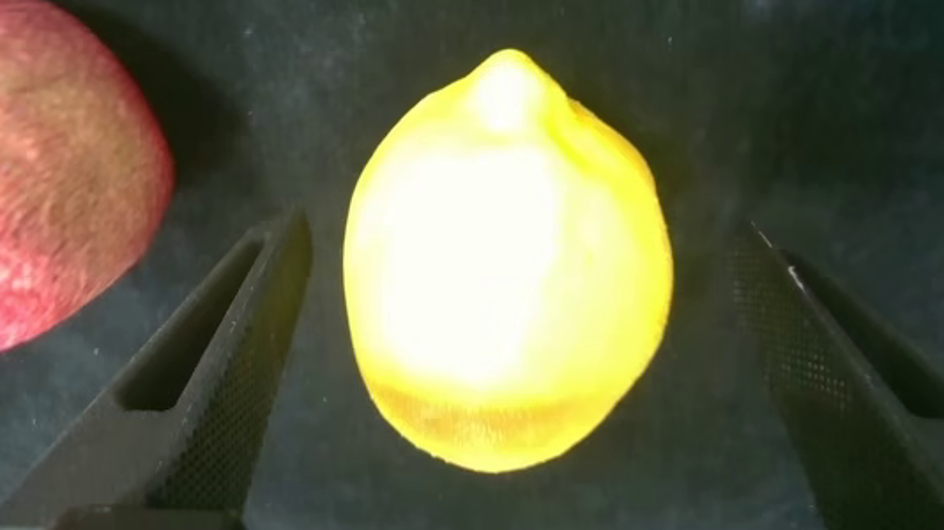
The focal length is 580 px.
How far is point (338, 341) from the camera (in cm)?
16.3
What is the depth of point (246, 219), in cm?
14.6
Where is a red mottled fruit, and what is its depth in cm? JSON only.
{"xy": [41, 152], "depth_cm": 9.5}
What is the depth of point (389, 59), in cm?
12.4
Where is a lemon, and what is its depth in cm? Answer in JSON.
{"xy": [508, 255], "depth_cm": 8.1}
